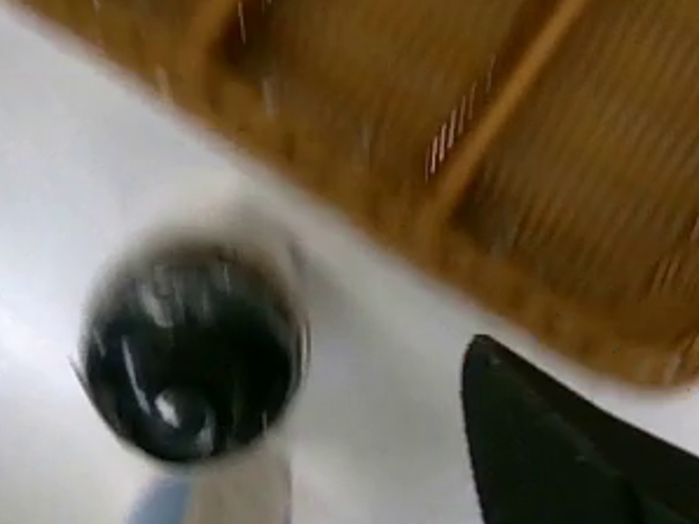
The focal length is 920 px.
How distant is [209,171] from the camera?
332 mm

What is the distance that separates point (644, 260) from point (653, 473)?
0.846 feet

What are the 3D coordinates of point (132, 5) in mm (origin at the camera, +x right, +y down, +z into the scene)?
(-76, -90, 313)

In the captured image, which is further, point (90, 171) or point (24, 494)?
point (24, 494)

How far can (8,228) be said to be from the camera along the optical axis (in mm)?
331

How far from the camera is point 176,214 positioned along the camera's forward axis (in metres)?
0.334

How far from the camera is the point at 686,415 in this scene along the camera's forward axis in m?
0.361

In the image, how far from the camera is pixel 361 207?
279 mm

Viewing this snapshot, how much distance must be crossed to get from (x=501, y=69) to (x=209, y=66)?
10.1cm

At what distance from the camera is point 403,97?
325mm

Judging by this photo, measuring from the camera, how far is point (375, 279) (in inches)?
13.52

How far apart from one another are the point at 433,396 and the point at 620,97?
0.419 feet

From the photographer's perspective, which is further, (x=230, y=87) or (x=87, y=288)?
(x=87, y=288)

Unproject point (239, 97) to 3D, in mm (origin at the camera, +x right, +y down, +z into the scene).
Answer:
(-33, -49, 272)

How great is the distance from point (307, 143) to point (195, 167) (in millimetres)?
71

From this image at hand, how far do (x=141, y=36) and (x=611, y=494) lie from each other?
217 millimetres

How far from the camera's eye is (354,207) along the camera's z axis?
0.278 metres

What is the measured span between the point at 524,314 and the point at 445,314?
0.210 feet

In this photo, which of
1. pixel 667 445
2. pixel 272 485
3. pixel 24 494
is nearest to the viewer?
pixel 667 445

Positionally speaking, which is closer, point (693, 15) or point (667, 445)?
point (667, 445)

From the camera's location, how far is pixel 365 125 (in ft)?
1.064

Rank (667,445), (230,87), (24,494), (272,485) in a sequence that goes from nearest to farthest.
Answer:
(667,445) < (230,87) < (272,485) < (24,494)

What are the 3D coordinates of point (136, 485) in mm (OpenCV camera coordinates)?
(-83, 86, 352)
